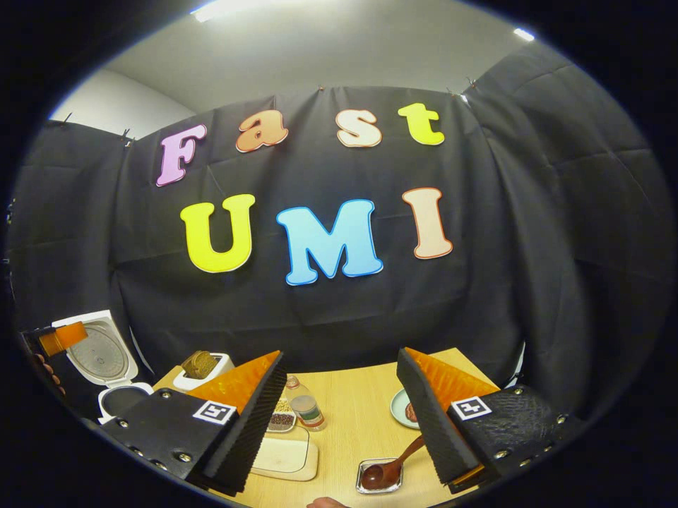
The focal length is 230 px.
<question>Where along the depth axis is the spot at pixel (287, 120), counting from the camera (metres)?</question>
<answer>0.822 m</answer>
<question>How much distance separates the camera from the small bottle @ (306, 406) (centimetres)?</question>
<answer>37.3 cm</answer>
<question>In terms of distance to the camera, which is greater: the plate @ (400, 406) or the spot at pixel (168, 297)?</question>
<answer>the spot at pixel (168, 297)</answer>
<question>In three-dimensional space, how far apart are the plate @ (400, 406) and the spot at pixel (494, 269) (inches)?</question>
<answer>26.7 in</answer>
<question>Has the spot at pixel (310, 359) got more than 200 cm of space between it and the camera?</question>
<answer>nope</answer>
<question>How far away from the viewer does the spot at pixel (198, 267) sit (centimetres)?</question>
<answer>77.4 cm</answer>
